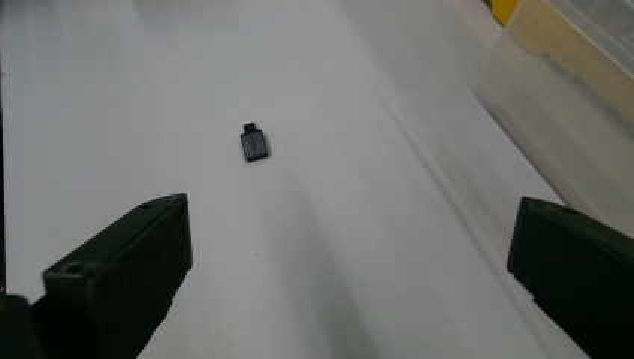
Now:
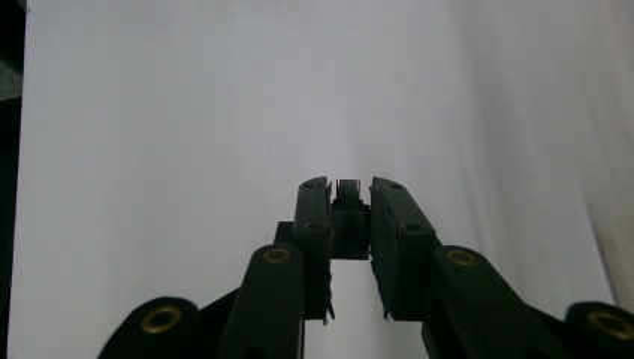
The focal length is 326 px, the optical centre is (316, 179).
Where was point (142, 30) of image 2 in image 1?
[103, 67]
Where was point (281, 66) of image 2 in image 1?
[220, 64]
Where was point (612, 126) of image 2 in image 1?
[471, 43]
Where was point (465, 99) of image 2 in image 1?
[364, 51]
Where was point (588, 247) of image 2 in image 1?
[487, 119]
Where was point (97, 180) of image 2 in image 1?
[78, 179]
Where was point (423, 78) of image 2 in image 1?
[329, 46]
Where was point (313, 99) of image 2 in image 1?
[250, 79]
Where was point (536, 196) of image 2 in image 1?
[437, 97]
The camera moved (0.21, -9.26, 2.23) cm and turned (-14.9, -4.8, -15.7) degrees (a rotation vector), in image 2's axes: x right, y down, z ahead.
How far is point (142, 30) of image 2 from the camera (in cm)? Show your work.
Match in image 1: (103, 67)
Lens distortion: small
Without the rotation = (103, 67) rotated by (14.9, 4.8, 15.7) degrees = (164, -89)
Disparity in y = -89 - 30 = -119 px
Pixels from centre = -89 - 179 = -268 px
Depth = (focal length * move down - pixels from centre * move ahead) / disparity = (326 * (-9.26) - (-268) * 2.23) / (-119) = (-3018.76 - (-597.64)) / (-119) = -2421.12 / (-119) = 20.3 cm
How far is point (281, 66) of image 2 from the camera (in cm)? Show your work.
Match in image 1: (220, 64)
Lens distortion: small
Without the rotation = (220, 64) rotated by (14.9, 4.8, 15.7) degrees = (288, -62)
Disparity in y = -62 - 66 = -128 px
Pixels from centre = -62 - 179 = -241 px
Depth = (focal length * move down - pixels from centre * move ahead) / disparity = (326 * (-9.26) - (-241) * 2.23) / (-128) = (-3018.76 - (-537.43)) / (-128) = -2481.33 / (-128) = 19.4 cm
